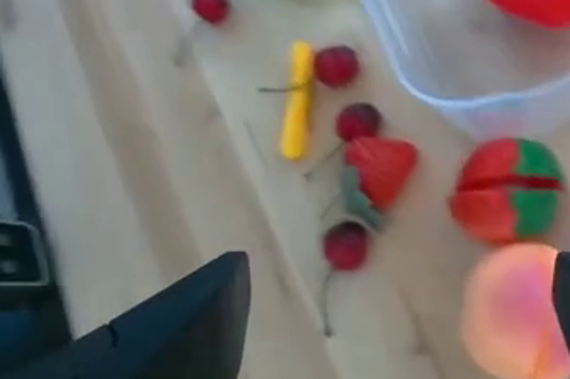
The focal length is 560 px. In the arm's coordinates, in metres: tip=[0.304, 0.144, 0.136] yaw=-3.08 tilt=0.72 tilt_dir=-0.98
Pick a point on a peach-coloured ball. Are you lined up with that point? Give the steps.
Peach-coloured ball: at (519, 313)
Where the gripper would land if lowered vertically: (508, 296)
Gap right in the picture ~ 0.004 m
Gap up in the picture ~ -0.006 m
Picture right, in the arm's axes = (cos(yaw), sin(yaw)) = (cos(-3.08), sin(-3.08)) = (-0.998, -0.062)
Picture up, in the arm's axes = (-sin(yaw), cos(yaw)) = (0.062, -0.998)
Move = gap right * picture right + gap up * picture up = 0.004 * (-0.998, -0.062) + (-0.006) * (0.062, -0.998) = (-0.004, 0.006) m
Target = tip + move = (0.304, 0.144) + (-0.004, 0.006) = (0.300, 0.150) m
Length of the move = sqrt((-0.004)**2 + 0.006**2) = 0.007 m
Lined up (within 0.02 m)? 0.007 < 0.02, so yes
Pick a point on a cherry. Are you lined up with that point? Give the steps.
Cherry: at (346, 247)
Where the gripper would land if lowered vertically: (508, 296)
Gap right in the picture ~ -0.076 m
Gap up in the picture ~ 0.024 m
Picture right, in the arm's axes = (cos(yaw), sin(yaw)) = (cos(-3.08), sin(-3.08)) = (-0.998, -0.062)
Picture up, in the arm's axes = (-sin(yaw), cos(yaw)) = (0.062, -0.998)
Move = gap right * picture right + gap up * picture up = -0.076 * (-0.998, -0.062) + 0.024 * (0.062, -0.998) = (0.077, -0.019) m
Target = tip + move = (0.304, 0.144) + (0.077, -0.019) = (0.381, 0.125) m
Length of the move = sqrt(0.077**2 + (-0.019)**2) = 0.079 m
Lined up (within 0.02 m)? 0.079 >= 0.02, so no
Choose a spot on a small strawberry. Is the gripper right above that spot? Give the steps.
Small strawberry: at (380, 167)
Where the gripper would land if lowered vertically: (508, 296)
Gap right in the picture ~ -0.056 m
Gap up in the picture ~ 0.058 m
Picture right, in the arm's axes = (cos(yaw), sin(yaw)) = (cos(-3.08), sin(-3.08)) = (-0.998, -0.062)
Picture up, in the arm's axes = (-sin(yaw), cos(yaw)) = (0.062, -0.998)
Move = gap right * picture right + gap up * picture up = -0.056 * (-0.998, -0.062) + 0.058 * (0.062, -0.998) = (0.059, -0.054) m
Target = tip + move = (0.304, 0.144) + (0.059, -0.054) = (0.363, 0.090) m
Length of the move = sqrt(0.059**2 + (-0.054)**2) = 0.080 m
Lined up (within 0.02 m)? 0.080 >= 0.02, so no
